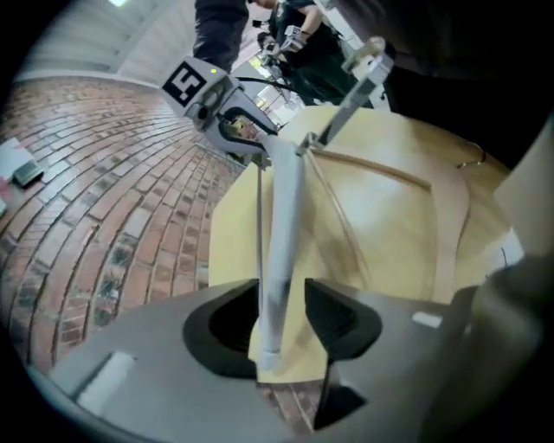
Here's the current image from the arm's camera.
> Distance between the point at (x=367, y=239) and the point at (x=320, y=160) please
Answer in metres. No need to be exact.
0.15
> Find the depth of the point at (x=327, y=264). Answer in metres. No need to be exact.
0.13
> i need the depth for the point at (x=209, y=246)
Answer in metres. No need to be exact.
0.43
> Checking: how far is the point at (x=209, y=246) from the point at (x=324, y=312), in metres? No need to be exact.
0.45
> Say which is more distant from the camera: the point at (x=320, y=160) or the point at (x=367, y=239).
point at (x=320, y=160)
